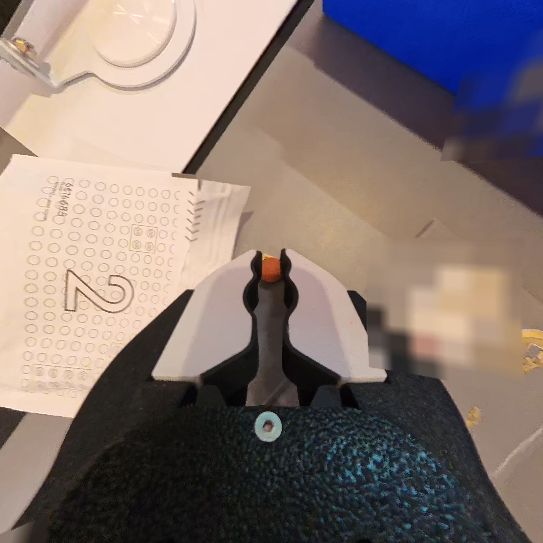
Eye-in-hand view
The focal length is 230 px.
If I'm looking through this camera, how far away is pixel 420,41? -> About 120 mm.
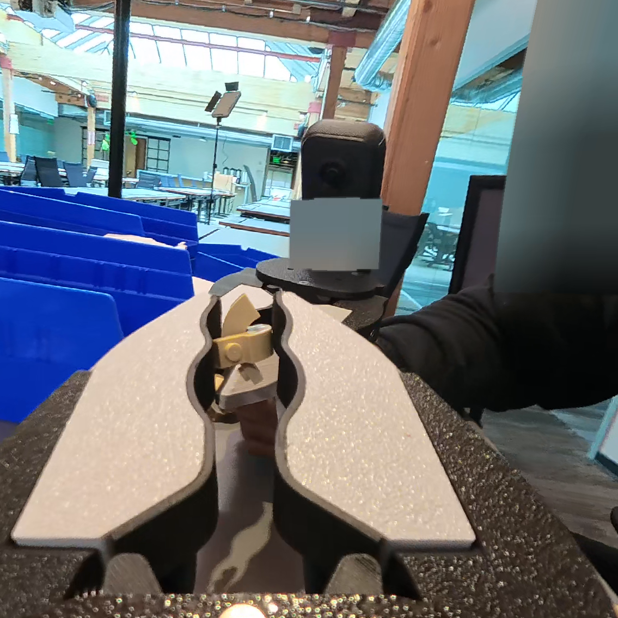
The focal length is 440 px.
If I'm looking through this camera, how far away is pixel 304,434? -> About 78 mm.
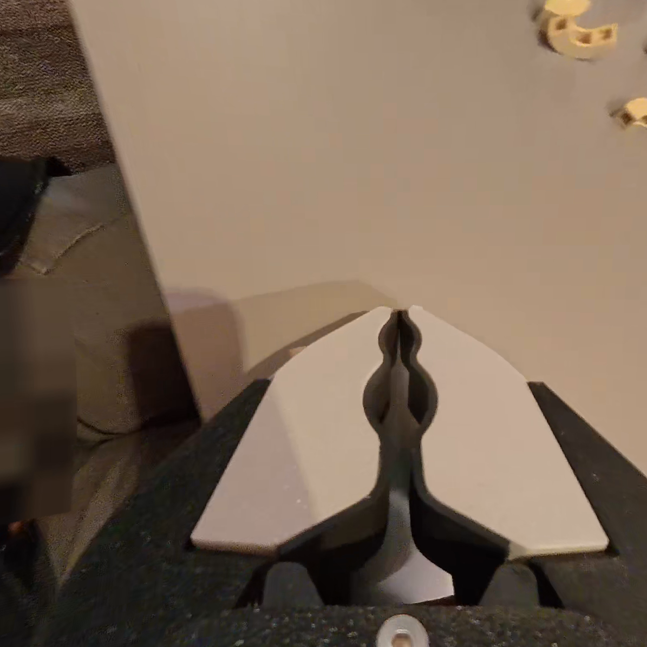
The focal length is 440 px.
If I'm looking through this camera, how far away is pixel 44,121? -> About 1012 mm.
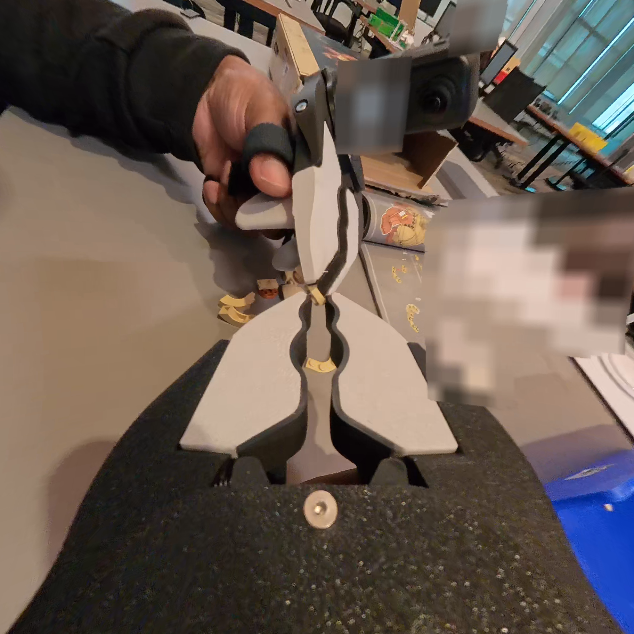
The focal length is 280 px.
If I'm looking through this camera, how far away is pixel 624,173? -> About 2860 mm.
